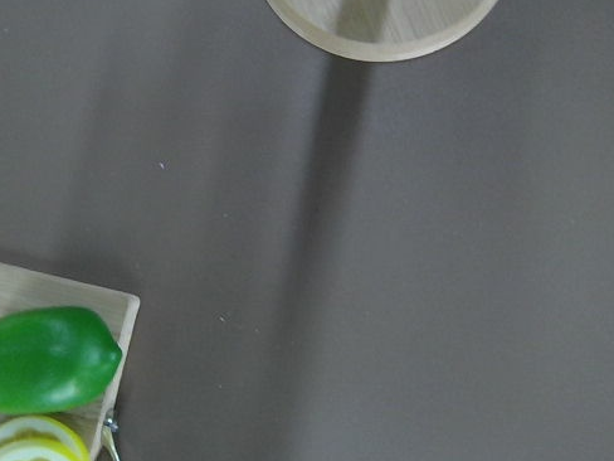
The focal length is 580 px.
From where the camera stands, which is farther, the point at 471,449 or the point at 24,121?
the point at 24,121

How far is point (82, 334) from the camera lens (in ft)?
0.843

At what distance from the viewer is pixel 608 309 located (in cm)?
30.9

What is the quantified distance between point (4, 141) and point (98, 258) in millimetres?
87

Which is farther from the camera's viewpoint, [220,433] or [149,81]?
[149,81]

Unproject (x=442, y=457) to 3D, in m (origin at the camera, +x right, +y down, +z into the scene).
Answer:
(0.069, 0.116, 0.302)

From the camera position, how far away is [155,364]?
30.8 centimetres

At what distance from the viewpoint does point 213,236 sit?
31.5 cm

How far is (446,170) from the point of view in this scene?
0.318m

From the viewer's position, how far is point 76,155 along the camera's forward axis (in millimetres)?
320

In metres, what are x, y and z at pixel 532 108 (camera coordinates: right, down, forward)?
(0.122, -0.066, 0.321)

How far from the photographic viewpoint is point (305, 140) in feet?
1.050

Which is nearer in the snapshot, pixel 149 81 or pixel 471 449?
pixel 471 449

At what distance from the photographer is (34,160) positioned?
320mm

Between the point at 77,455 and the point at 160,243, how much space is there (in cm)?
11.3

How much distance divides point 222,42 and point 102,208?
11.5 centimetres

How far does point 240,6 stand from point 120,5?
70mm

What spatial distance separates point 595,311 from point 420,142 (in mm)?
126

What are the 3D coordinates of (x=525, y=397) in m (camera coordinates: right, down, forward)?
(0.112, 0.086, 0.305)

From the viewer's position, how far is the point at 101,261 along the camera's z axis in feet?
1.029

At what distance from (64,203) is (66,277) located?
4.1cm
